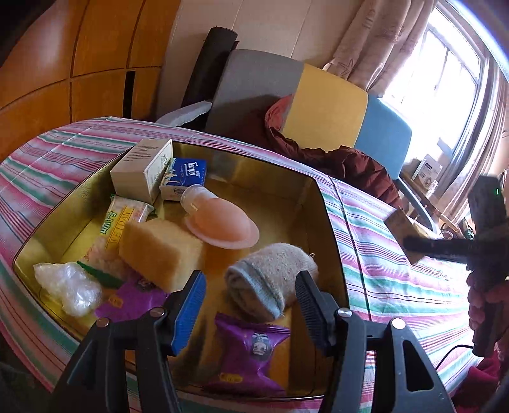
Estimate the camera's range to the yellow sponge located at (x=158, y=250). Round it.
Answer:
That's 12 cm.
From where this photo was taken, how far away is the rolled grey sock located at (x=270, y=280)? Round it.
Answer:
About 14 cm.
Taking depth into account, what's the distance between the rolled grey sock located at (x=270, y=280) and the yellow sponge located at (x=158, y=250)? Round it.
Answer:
Estimated: 8 cm.
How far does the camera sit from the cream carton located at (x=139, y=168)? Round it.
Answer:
Approximately 19 cm.
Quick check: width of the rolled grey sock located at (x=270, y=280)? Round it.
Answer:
The rolled grey sock located at (x=270, y=280): about 7 cm.
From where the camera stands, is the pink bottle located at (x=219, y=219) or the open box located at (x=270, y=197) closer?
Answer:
It looks like the pink bottle is nearer.
